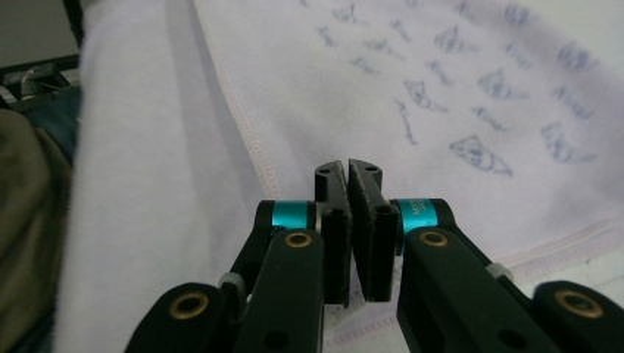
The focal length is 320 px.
Query: distance from camera to the spot at pixel column 529, row 218, in centimetres? A rough figure will do. Don't use digits.
Result: Sixteen centimetres
Query: Judge whether the spot at pixel column 192, row 40 lies more than 60 centimetres away from the camera. Return a boolean.
Result: False
Query: Camera distance of the spot at pixel column 283, row 193, in centimetres? A rough figure will do. Don't use digits.
Result: Seventeen centimetres
Query: Tell me: the spot at pixel column 94, row 156 or the spot at pixel column 381, row 38, which is nearer the camera?
Result: The spot at pixel column 94, row 156
Query: how far is it the spot at pixel column 18, row 289 to the spot at pixel column 529, row 218
Use centimetres. A rough figure will do. Don't use digits.
Result: Thirty-three centimetres
Query: the spot at pixel column 361, row 122 further than 10 centimetres from cam
Return a boolean.
Result: True
Query: what is distance of the spot at pixel column 18, row 289 to the camera
Use centimetres. A rough figure will do. Don't use digits.
Result: Twenty-two centimetres
